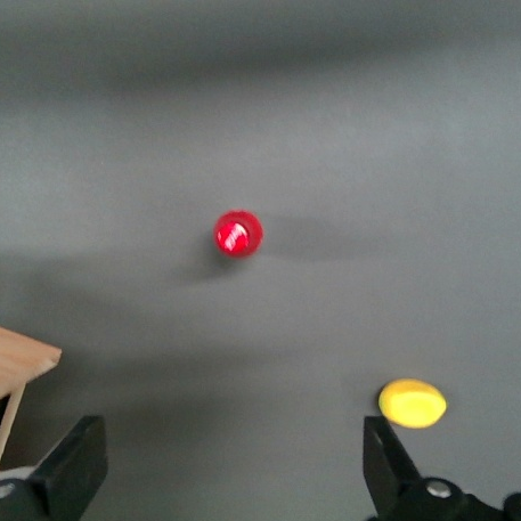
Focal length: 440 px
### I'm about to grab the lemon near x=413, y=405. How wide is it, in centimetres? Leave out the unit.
8.4

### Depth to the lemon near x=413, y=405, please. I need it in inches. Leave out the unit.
22.4

